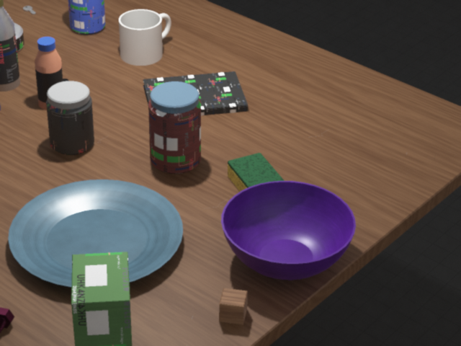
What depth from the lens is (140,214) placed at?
1.808 m

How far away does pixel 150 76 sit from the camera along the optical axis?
2.162 meters

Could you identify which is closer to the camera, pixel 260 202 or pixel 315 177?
pixel 260 202

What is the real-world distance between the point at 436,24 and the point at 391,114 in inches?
80.61

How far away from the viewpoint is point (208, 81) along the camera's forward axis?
2124mm

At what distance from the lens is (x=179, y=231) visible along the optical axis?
5.751 ft

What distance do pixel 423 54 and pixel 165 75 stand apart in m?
1.866

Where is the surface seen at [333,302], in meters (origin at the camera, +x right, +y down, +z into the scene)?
(0.252, 0.318, 2.852)

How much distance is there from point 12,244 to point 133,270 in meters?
0.189

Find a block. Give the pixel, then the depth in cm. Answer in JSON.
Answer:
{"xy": [233, 306], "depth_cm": 160.1}

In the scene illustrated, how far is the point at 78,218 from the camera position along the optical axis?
1803mm

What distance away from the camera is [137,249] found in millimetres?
1744

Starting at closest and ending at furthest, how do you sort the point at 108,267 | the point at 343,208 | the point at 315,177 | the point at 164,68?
the point at 108,267, the point at 343,208, the point at 315,177, the point at 164,68

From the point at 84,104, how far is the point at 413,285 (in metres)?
1.282

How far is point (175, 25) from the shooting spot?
7.618 ft

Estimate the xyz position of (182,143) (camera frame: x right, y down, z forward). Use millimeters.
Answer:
(-77, -48, 1869)

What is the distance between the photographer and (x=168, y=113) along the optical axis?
1841mm

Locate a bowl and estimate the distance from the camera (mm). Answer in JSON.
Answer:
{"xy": [287, 228], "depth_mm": 1779}

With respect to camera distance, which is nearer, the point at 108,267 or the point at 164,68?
the point at 108,267
